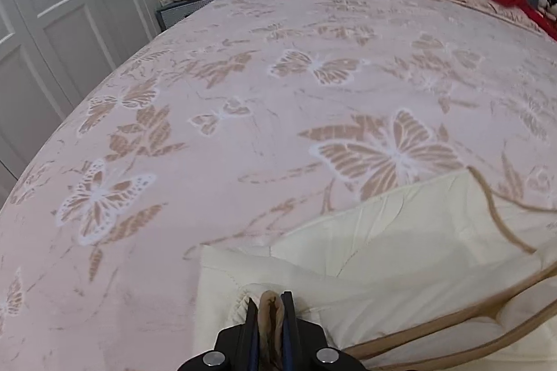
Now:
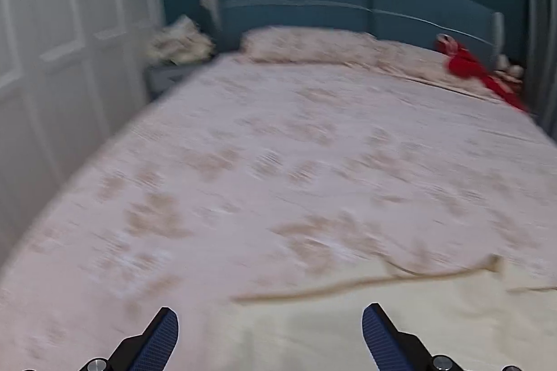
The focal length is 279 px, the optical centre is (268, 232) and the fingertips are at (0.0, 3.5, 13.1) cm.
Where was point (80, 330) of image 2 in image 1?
[35, 291]
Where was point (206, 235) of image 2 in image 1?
[204, 145]
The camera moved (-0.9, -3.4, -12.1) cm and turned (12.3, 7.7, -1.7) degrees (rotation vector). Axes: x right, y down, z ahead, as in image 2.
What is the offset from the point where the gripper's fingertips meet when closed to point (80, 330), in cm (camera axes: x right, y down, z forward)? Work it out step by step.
Match in image 1: (35, 291)
Lens distortion: too large to triangulate
Depth by eye ≈ 25.7 cm
Right of the camera ≈ -22.2 cm
Down from the camera ≈ 11.6 cm
From the fingertips = (right, down, depth) − fingertips = (-22.2, 11.6, 25.7) − (0.0, 3.5, 13.1) = (-22.2, 8.1, 12.6) cm
Between the fingers? no
